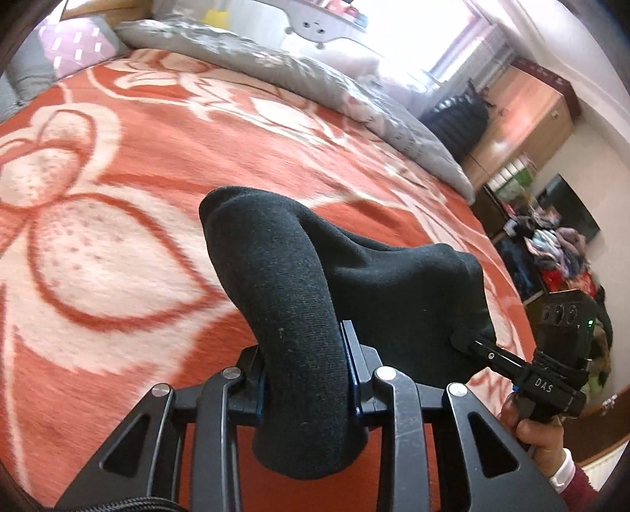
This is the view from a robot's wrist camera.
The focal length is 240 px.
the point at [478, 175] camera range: 1823 mm
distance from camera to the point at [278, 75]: 656 mm
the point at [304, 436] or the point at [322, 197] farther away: the point at [322, 197]
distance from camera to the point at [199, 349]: 188 mm
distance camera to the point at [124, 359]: 146 mm
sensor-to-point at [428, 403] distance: 66 mm
